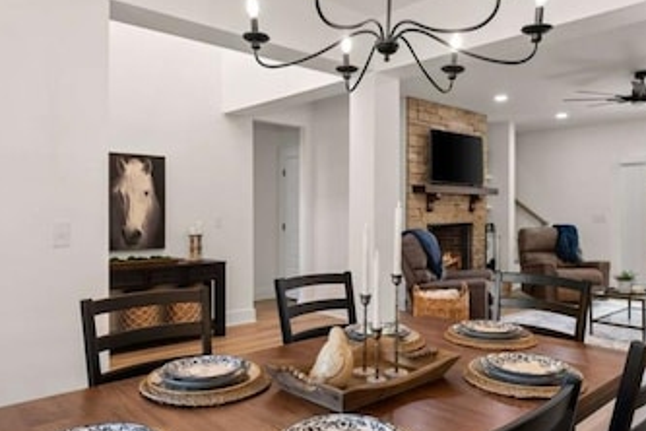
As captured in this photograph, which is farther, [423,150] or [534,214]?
[534,214]

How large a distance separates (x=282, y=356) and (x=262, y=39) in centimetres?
118

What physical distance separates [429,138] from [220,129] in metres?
2.67

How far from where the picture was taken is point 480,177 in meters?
7.27

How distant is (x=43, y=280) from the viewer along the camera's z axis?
2410mm

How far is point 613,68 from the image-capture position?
5.14 metres

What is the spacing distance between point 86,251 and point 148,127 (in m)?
2.76

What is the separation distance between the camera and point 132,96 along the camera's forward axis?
4.94m

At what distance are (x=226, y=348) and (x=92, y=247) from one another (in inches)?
94.2

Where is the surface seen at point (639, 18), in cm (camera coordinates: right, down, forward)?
(167, -103, 274)

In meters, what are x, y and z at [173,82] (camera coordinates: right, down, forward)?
(-1.47, -1.30, 5.23)

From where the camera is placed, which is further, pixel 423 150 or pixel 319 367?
pixel 423 150

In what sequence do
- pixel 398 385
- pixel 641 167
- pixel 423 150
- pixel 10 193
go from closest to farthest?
pixel 398 385 < pixel 10 193 < pixel 423 150 < pixel 641 167

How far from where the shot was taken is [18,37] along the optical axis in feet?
7.77

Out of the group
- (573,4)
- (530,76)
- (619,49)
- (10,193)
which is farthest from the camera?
(530,76)

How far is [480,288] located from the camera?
5111 millimetres

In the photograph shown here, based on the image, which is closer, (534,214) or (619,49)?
(619,49)

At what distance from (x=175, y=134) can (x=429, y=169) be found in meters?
3.16

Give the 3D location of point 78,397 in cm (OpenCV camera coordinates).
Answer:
(-69, 51, 146)

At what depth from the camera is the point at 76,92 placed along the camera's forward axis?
99.1 inches

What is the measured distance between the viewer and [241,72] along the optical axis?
525 centimetres

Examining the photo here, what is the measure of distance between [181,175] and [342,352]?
13.8ft

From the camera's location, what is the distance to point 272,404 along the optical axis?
1.38m
